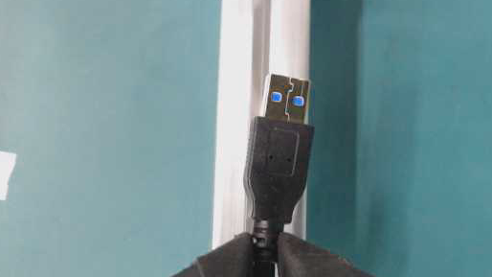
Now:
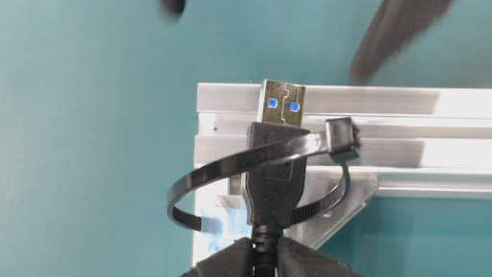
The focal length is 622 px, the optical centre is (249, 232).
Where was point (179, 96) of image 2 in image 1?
out of view
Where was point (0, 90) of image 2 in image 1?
out of view
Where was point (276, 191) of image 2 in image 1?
moved
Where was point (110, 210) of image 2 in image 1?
out of view
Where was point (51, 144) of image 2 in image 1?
out of view
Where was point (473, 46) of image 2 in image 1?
out of view
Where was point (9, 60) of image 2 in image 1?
out of view
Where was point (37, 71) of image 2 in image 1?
out of view
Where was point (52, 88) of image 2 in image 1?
out of view
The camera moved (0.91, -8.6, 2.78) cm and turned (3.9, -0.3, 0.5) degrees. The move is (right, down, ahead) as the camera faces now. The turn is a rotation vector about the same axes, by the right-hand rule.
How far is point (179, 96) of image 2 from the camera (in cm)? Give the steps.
In image 1: out of view, so can't triangulate
Depth by eye ≈ 23.2 cm
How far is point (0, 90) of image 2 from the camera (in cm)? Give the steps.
In image 1: out of view, so can't triangulate
Depth by eye ≈ 23.4 cm
